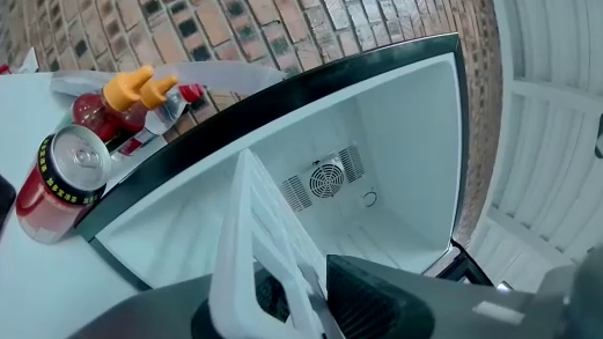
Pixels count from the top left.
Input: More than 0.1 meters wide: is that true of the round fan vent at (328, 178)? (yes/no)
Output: No
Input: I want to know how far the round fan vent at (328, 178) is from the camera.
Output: 0.379 meters
